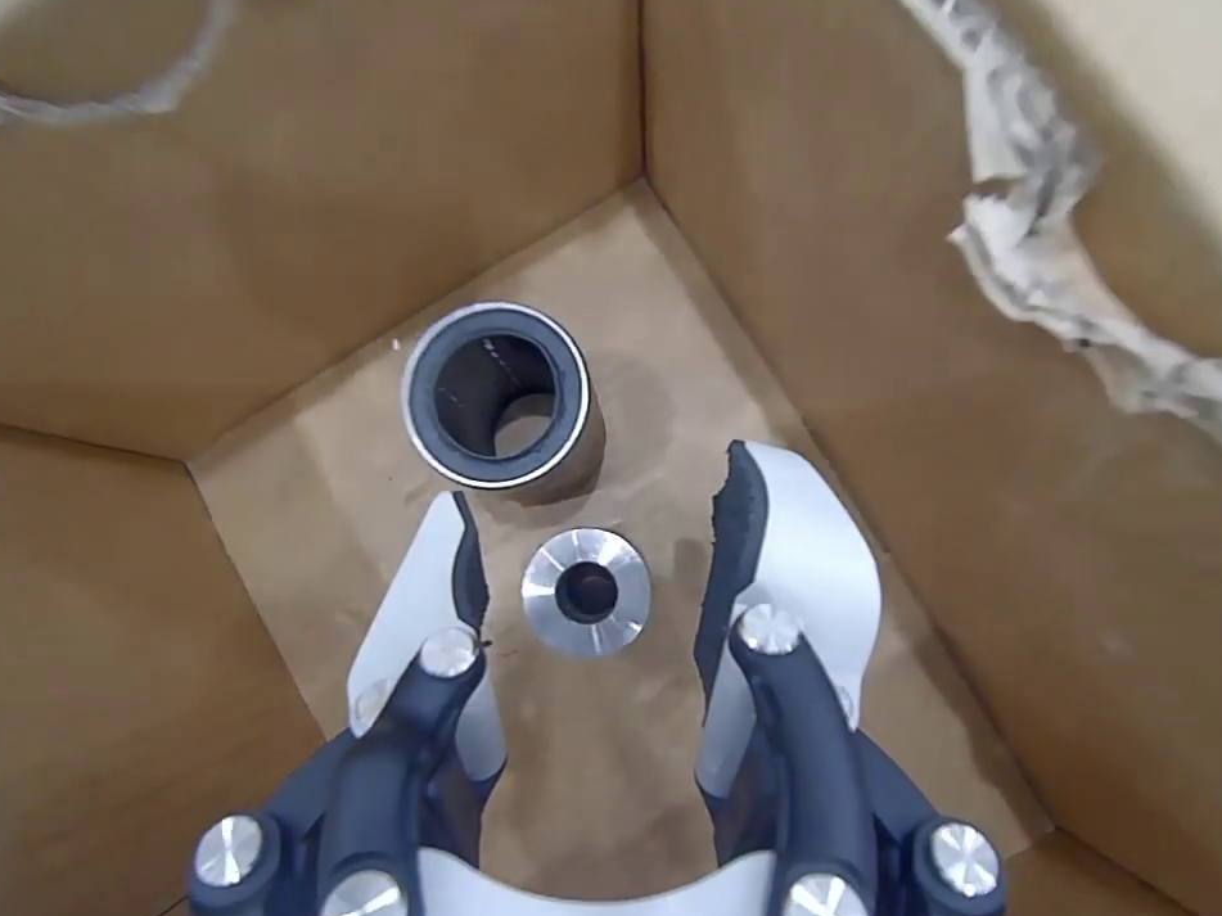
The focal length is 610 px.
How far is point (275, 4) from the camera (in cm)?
11.2
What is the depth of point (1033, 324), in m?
0.10
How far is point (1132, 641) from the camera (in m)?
0.12
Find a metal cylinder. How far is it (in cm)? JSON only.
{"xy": [492, 373], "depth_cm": 19.2}
